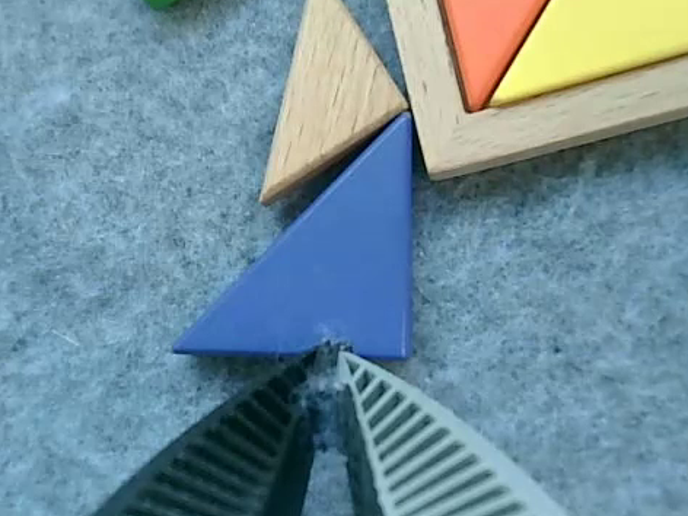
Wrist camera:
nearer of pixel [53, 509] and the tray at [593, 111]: The tray at [593, 111].
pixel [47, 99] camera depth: 5.7 in.
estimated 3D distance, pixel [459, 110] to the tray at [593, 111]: 0.9 in.
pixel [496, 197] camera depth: 5.0 in.
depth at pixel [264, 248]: 5.3 in.
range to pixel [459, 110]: 4.7 in.
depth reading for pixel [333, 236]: 4.8 in.
